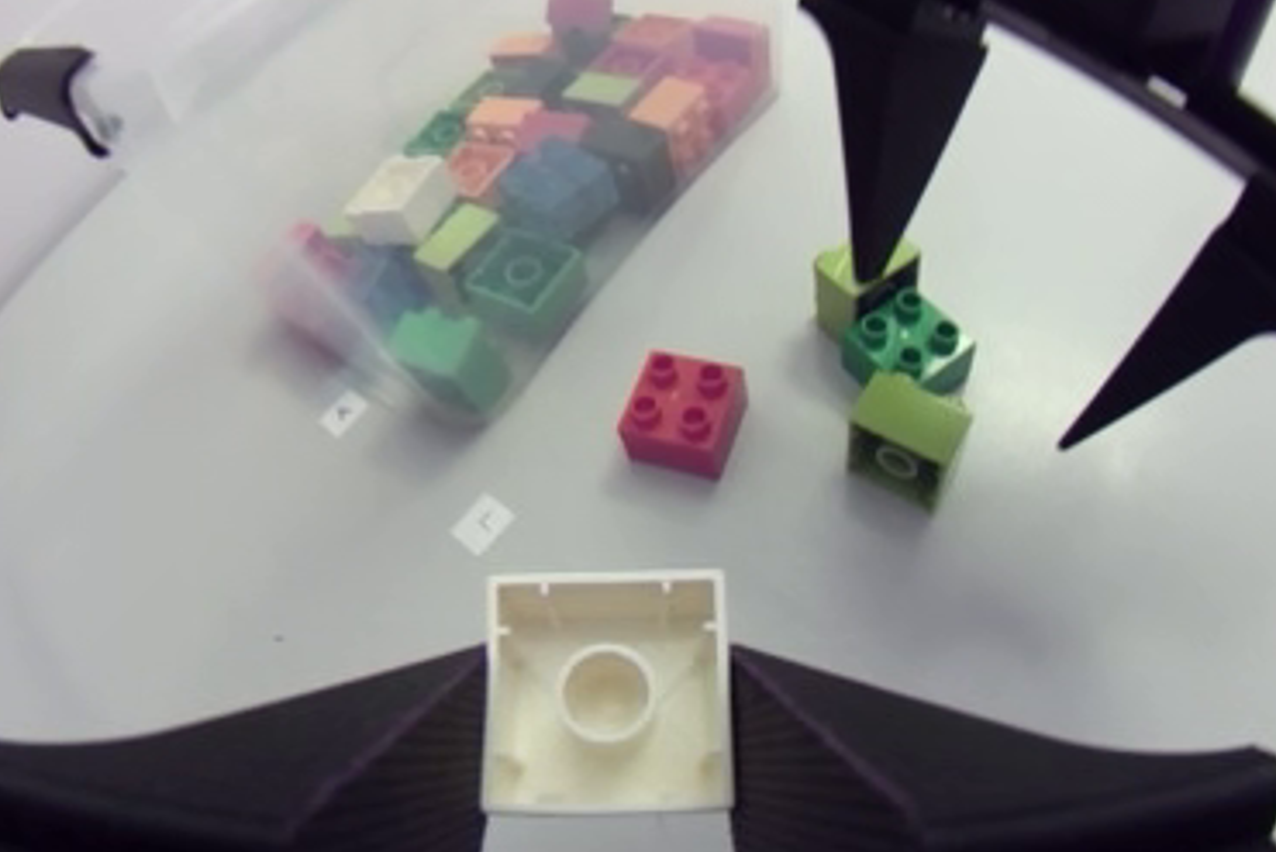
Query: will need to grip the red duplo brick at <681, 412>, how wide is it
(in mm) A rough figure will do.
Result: Approximately 35 millimetres.
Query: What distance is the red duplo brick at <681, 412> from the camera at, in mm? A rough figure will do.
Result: 233 millimetres.
